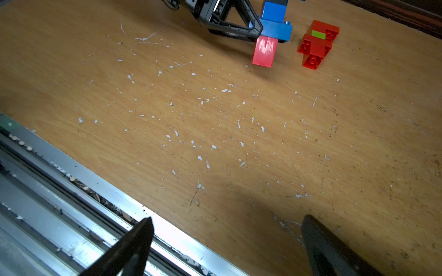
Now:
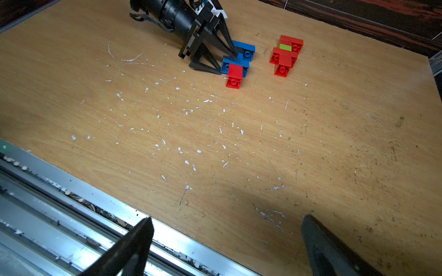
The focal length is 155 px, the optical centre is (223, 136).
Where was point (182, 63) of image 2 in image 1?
[200, 46]
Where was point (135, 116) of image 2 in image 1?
[146, 102]
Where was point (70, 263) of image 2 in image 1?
[71, 256]
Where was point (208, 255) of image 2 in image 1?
[219, 263]
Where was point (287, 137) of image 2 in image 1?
[314, 139]
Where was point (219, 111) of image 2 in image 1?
[238, 103]
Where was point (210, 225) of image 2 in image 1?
[222, 231]
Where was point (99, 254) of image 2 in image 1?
[101, 251]
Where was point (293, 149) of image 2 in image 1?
[320, 153]
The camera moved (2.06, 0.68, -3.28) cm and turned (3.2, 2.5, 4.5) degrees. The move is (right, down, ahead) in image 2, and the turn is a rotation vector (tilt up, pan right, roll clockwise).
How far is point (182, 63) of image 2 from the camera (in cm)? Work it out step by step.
Same point in image 1: (200, 46)
Lens distortion: small, but non-square pixels can throw off triangulation
Depth ~ 38.9 cm
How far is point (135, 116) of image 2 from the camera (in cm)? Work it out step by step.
Same point in image 1: (146, 102)
Lens distortion: small
Without the rotation = (146, 102) rotated by (-3.2, -2.5, -4.5) degrees = (136, 117)
Parallax in x = 136 - 135 = 1 px, too small to triangulate
Depth ~ 31.7 cm
